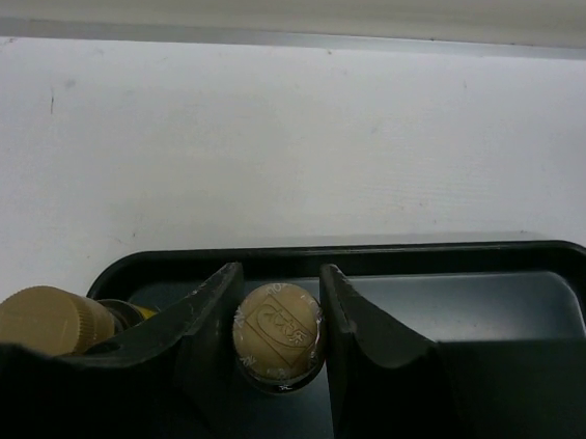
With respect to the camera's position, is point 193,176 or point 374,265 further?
point 193,176

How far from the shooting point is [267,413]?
0.805 ft

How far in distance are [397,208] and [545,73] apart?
19.0 cm

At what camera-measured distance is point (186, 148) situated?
309mm

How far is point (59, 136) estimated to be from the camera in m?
0.309

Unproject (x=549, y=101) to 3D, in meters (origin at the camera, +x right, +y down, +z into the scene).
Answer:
(0.214, -0.099, 0.337)

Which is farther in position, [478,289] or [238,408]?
[478,289]

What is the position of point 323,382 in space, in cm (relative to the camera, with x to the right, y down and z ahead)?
(1.9, 10.3, 25.3)

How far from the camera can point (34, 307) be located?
11.7 cm

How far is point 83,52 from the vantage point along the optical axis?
33.8 cm

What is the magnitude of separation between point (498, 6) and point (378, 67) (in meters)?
0.116

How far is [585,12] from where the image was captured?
35.0cm

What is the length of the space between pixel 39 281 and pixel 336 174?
220 mm

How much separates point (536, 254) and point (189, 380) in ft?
0.882

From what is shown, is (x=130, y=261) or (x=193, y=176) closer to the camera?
(x=130, y=261)

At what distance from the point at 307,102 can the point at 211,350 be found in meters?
0.267

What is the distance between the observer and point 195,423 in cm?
8.0

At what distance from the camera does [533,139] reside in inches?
12.72

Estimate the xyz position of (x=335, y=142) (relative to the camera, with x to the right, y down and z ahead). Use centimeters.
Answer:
(3.3, -5.9, 31.5)

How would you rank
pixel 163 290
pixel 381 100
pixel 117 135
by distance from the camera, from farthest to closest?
1. pixel 381 100
2. pixel 117 135
3. pixel 163 290

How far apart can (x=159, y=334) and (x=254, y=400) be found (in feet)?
0.617

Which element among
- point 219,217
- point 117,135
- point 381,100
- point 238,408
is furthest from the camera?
point 381,100

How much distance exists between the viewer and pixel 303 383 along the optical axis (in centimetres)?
11.2
